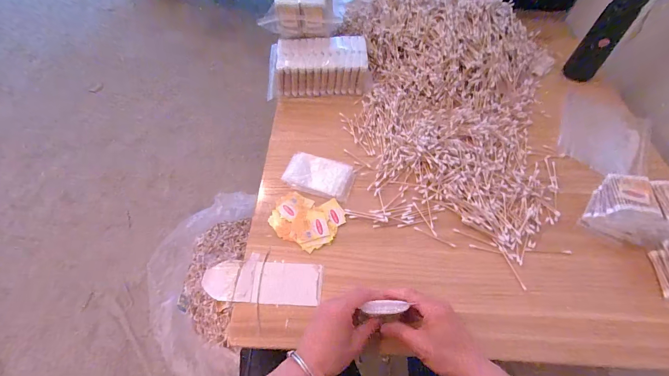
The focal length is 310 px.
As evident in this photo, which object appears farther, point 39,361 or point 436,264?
point 39,361

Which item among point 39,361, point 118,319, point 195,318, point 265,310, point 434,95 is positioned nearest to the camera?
point 265,310

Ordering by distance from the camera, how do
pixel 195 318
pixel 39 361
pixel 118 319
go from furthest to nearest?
1. pixel 39 361
2. pixel 118 319
3. pixel 195 318

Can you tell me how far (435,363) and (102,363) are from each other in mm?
1116

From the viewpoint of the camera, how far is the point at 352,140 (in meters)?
0.618

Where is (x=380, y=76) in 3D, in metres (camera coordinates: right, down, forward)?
(0.106, -0.255, 0.703)

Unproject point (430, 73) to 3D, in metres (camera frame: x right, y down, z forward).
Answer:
(0.200, -0.240, 0.644)

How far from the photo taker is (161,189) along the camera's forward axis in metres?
1.284

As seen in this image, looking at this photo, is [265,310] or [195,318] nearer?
[265,310]

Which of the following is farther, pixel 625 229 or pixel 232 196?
pixel 232 196

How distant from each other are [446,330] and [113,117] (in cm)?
183.6

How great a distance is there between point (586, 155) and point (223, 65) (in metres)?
1.690

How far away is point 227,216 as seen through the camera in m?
0.809

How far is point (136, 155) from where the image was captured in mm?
1363

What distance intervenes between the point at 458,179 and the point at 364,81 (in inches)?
11.49

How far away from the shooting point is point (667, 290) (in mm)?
423

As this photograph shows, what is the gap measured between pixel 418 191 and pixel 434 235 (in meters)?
0.084

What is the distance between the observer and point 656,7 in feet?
1.967

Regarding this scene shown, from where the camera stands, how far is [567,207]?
1.685 ft

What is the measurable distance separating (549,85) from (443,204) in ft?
1.418

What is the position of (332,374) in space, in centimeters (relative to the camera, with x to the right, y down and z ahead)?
(-0.2, 20.8, 34.3)

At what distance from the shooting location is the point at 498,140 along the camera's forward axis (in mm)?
589

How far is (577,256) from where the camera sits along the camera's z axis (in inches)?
18.49
